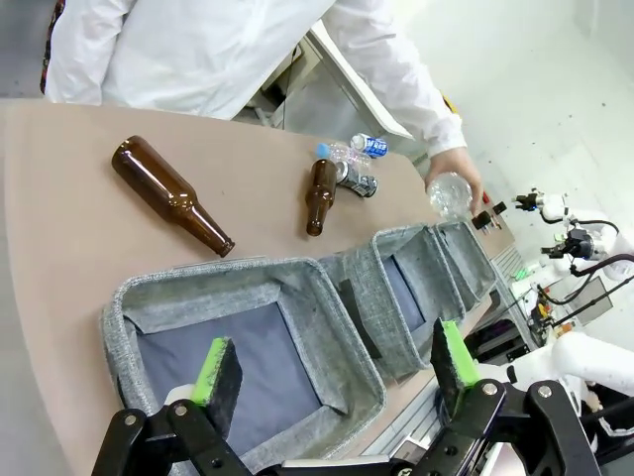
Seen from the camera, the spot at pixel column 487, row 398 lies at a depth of 0.089 meters.
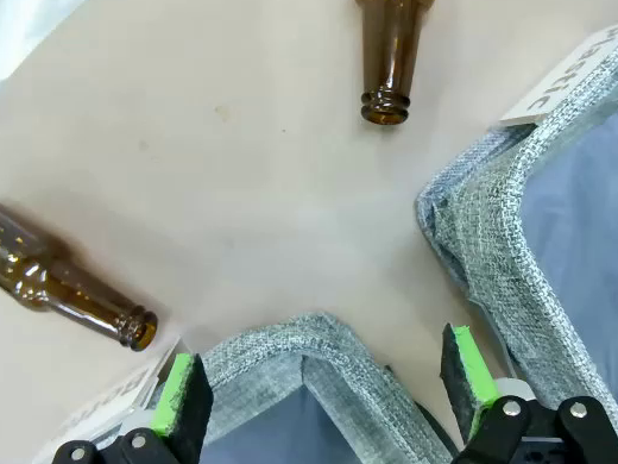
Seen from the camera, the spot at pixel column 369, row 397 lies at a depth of 0.169 meters.
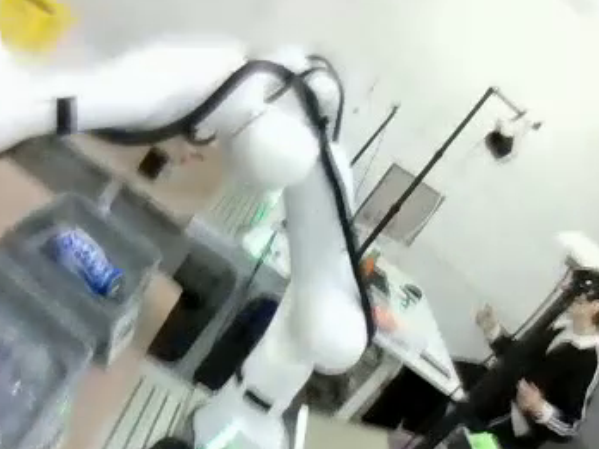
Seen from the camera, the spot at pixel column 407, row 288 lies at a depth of 2.856 meters.
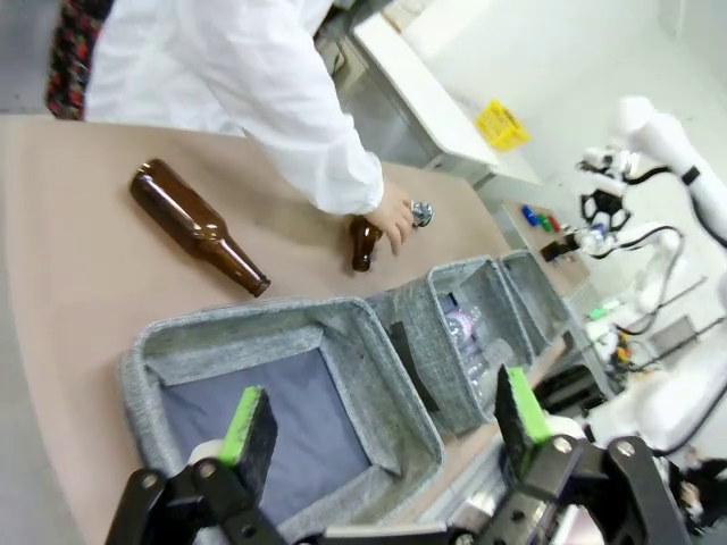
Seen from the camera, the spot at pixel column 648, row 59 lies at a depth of 2.448 meters.
